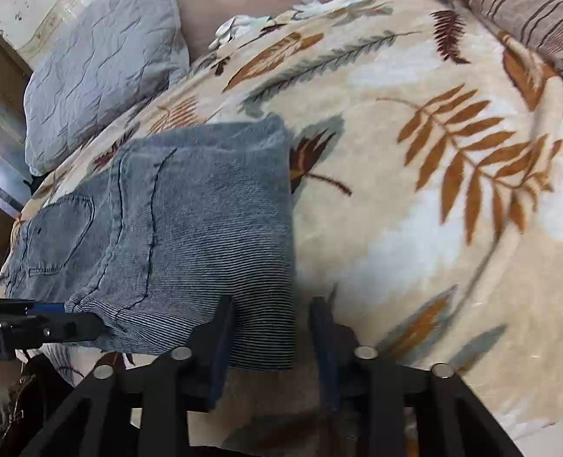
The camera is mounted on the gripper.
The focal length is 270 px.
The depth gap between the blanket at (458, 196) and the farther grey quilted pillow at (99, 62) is 259 millimeters.
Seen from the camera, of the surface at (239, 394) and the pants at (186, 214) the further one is the pants at (186, 214).
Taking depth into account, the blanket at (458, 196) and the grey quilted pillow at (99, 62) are 644 millimeters apart.
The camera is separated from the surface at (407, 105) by 182 millimeters.
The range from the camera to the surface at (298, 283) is 141 millimeters.
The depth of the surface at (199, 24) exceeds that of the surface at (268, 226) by 338 millimeters.
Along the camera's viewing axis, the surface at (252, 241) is 142 millimeters out.
